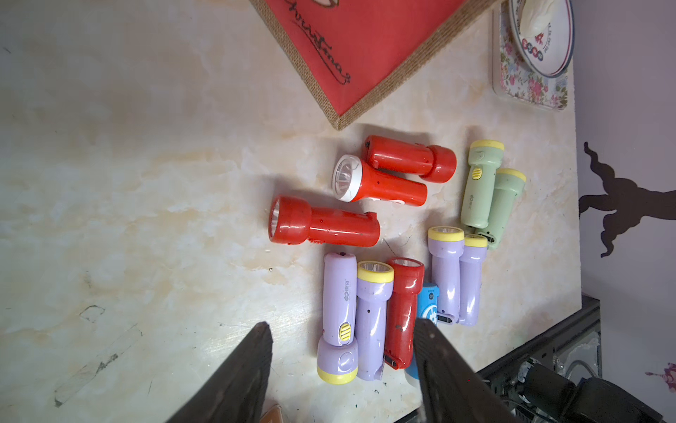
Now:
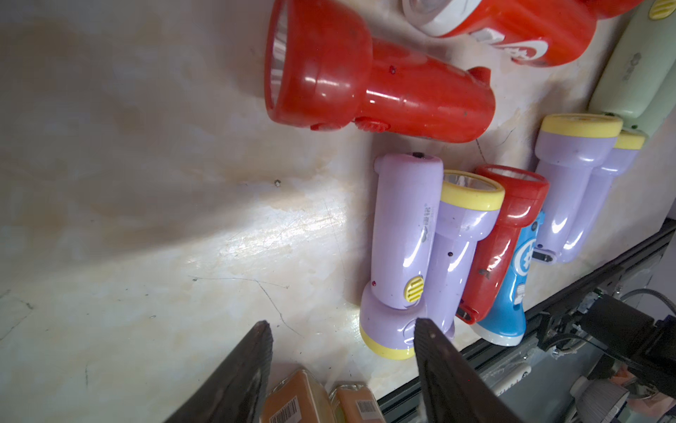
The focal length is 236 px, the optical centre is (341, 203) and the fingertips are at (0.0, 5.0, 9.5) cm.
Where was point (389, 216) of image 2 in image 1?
[328, 287]
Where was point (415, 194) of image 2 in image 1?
[339, 274]
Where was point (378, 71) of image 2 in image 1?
[315, 221]
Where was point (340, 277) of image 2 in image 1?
[305, 330]
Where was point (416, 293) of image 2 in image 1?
[346, 334]
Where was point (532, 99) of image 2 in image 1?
[419, 219]
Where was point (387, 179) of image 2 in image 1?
[327, 266]
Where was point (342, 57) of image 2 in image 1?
[299, 219]
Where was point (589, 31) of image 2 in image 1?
[424, 192]
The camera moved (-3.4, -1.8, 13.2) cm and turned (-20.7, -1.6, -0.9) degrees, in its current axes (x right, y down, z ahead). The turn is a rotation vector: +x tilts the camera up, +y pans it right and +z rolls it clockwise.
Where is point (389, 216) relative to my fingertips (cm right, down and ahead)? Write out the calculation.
In image 1: (328, 287)
Lens distortion: small
With the camera's turn undone = (328, 287) rotated by (20.7, 1.6, 0.9) degrees = (335, 198)
Disparity in x = 335 - 389 = -54 px
Pixels from centre = 335 - 341 = -6 px
Depth = (focal length × move right - pixels from centre × move ahead) / disparity = (236 × (-3.4) - (-6) × 13.2) / (-54) = (-802.4 - (-79.2)) / (-54) = -723.2 / (-54) = 13.4 cm
Right of the camera = (x - centre x) × depth / focal length = (389 - 341) × 13.4 / 236 = 2.7 cm
Down from the camera = (y - centre y) × depth / focal length = (216 - 203) × 13.4 / 236 = 0.7 cm
From the fingertips = (right, down, depth) - fingertips = (2.7, 0.7, 13.4) - (0.0, 5.0, 9.5) = (2.7, -4.3, 3.9) cm
Between the fingers? no
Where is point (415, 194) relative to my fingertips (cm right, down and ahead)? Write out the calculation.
In image 1: (339, 274)
Lens distortion: small
With the camera's turn undone = (339, 274) rotated by (20.7, 1.6, 0.9) degrees = (345, 187)
Disparity in x = 345 - 415 = -70 px
Pixels from centre = 345 - 341 = 4 px
Depth = (focal length × move right - pixels from centre × move ahead) / disparity = (236 × (-3.4) - 4 × 13.2) / (-70) = (-802.4 - 52.8) / (-70) = -855.2 / (-70) = 12.2 cm
Right of the camera = (x - centre x) × depth / focal length = (415 - 341) × 12.2 / 236 = 3.8 cm
Down from the camera = (y - centre y) × depth / focal length = (194 - 203) × 12.2 / 236 = -0.5 cm
From the fingertips = (right, down, depth) - fingertips = (3.8, -0.5, 12.2) - (0.0, 5.0, 9.5) = (3.8, -5.5, 2.7) cm
Between the fingers? no
